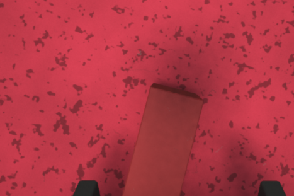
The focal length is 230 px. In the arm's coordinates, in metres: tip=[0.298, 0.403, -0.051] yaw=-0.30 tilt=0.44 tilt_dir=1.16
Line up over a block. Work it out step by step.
Block: at (161, 152)
Going straight down, the gripper lands at: (175, 159)
Error right in the image ≈ -0.008 m
Error up in the image ≈ 0.004 m
Image right, in the arm's axes = (cos(yaw), sin(yaw)) = (cos(-0.30), sin(-0.30)) = (0.955, -0.296)
Image up, in the arm's axes = (-sin(yaw), cos(yaw)) = (0.296, 0.955)
Move = error right × image right + error up × image up = -0.008 × (0.955, -0.296) + 0.004 × (0.296, 0.955) = (-0.006, 0.006) m
Goal = tip + move = (0.298, 0.403) + (-0.006, 0.006) = (0.292, 0.409) m
Distance to move = √((-0.006)² + 0.006²) = 0.008 m
Lined up before the move (within 0.02 m)? 0.008 < 0.02, so yes
